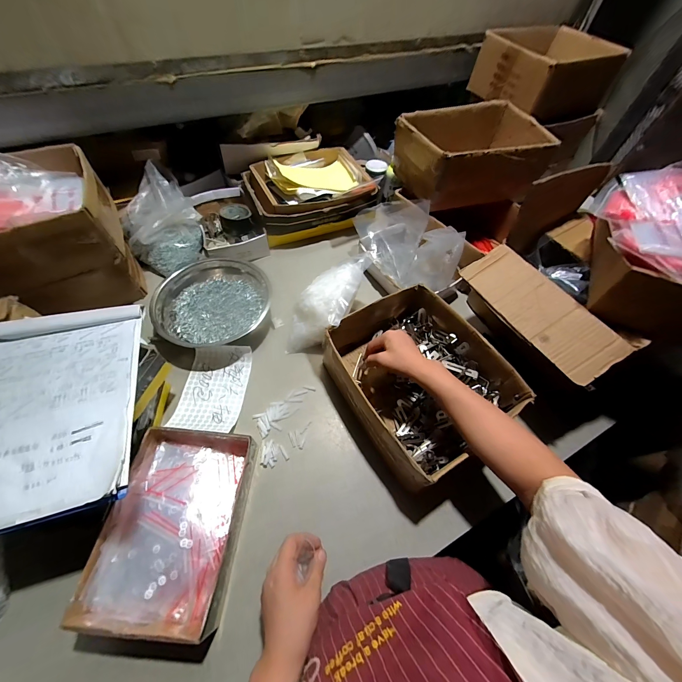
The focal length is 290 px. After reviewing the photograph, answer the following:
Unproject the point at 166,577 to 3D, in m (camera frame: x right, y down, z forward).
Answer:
(-0.241, 0.326, 0.402)

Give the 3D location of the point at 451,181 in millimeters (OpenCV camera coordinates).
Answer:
(266, -384, 700)

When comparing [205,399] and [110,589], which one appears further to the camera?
[205,399]

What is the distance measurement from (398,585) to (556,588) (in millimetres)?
183

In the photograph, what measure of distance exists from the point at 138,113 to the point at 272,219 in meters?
0.35

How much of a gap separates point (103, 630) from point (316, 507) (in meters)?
0.30

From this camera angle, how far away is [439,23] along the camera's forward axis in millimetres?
760

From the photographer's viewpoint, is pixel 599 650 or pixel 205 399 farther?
pixel 205 399

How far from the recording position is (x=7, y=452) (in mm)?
375

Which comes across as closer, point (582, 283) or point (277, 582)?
point (277, 582)

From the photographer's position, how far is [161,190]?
0.70 meters

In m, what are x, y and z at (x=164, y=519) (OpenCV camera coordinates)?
(-0.260, 0.264, 0.431)

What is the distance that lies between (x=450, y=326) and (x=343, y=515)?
0.41 m

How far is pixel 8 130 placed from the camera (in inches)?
23.04

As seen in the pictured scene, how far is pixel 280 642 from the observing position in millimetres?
327

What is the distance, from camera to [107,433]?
15.39 inches

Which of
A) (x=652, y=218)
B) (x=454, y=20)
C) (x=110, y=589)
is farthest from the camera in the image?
(x=454, y=20)

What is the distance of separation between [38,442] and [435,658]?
1.680ft

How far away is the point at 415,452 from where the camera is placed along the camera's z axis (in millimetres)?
521

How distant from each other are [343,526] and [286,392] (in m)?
0.26

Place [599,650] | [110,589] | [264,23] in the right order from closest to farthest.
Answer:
[599,650]
[110,589]
[264,23]

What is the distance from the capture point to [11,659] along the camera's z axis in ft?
1.34

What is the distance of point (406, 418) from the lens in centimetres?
57.3
